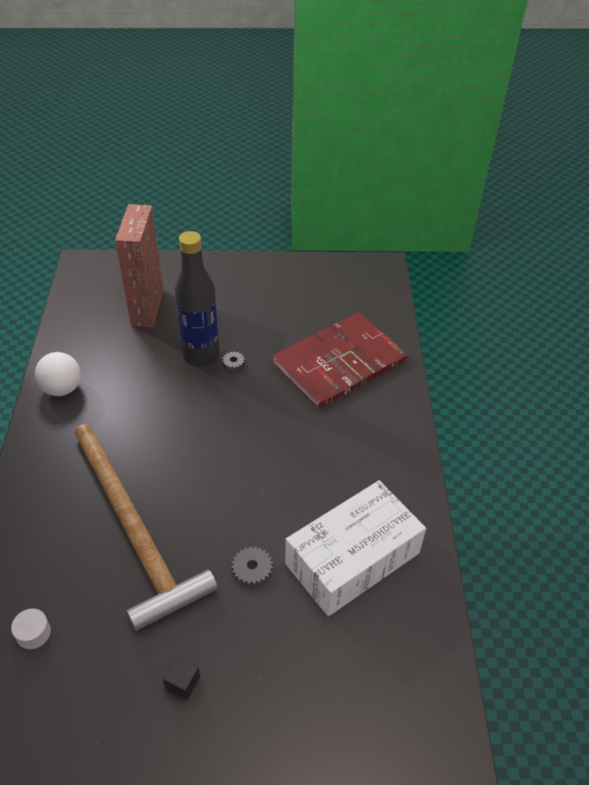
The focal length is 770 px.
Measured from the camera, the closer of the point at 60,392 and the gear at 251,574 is the gear at 251,574.
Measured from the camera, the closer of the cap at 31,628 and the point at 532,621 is the cap at 31,628.
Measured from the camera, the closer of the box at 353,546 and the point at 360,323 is the box at 353,546.
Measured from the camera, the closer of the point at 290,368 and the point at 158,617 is the point at 158,617.
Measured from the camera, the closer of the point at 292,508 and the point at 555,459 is the point at 292,508.
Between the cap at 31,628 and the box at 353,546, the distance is 398 millimetres.
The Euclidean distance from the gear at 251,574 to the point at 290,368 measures 364 millimetres.
